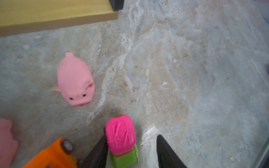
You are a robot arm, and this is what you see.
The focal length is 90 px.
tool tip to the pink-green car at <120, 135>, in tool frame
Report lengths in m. 0.009 to the left; 0.017 up; 0.007 back
